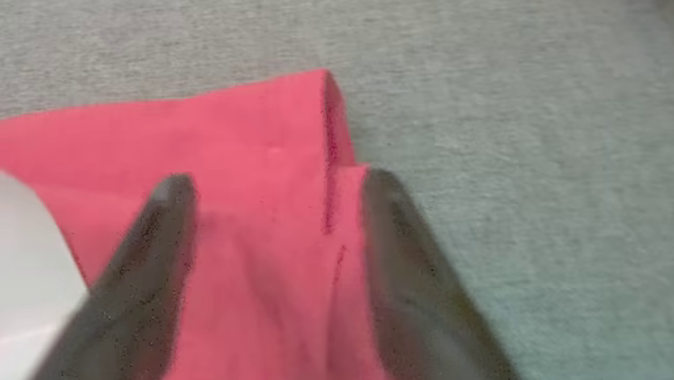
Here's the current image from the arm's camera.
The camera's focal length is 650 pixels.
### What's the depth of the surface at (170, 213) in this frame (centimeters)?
9.7 centimeters.

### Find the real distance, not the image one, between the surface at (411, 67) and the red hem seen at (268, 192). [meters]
0.054 meters.

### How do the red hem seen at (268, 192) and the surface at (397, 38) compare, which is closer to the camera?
The red hem seen at (268, 192).

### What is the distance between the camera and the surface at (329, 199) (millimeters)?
153 millimeters.

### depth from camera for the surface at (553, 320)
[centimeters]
15.0 centimeters.

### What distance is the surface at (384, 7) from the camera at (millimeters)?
186 millimeters.

